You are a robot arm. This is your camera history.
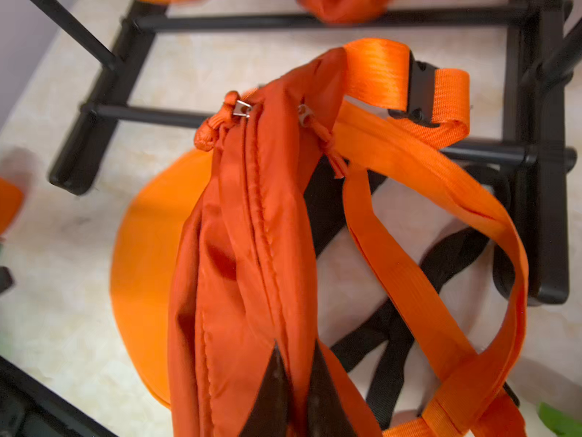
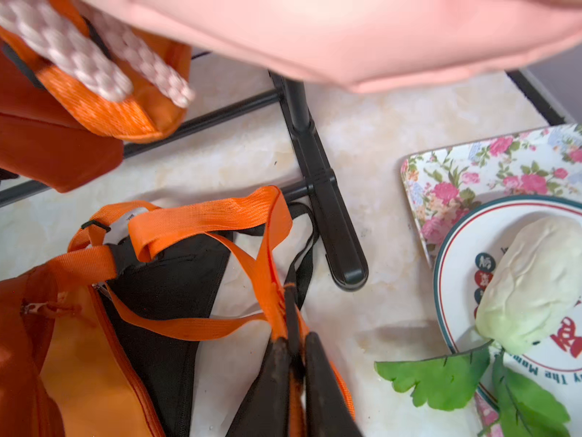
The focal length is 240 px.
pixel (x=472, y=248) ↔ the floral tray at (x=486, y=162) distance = 0.115 metres.
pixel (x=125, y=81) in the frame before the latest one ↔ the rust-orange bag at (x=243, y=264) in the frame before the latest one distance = 0.455 metres.
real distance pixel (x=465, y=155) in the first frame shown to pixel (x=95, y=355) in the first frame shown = 0.461 metres.
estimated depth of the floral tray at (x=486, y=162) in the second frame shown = 0.294 metres.
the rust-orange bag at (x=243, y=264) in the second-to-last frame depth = 0.098 metres.
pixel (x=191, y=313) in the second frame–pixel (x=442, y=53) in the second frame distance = 0.315 metres.
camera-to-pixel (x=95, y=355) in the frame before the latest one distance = 0.306 metres.
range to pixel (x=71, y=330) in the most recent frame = 0.290 metres.
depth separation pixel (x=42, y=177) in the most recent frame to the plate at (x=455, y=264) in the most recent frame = 0.099 metres.
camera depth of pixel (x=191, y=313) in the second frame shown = 0.295 metres.
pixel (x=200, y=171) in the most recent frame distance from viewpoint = 0.381 metres.
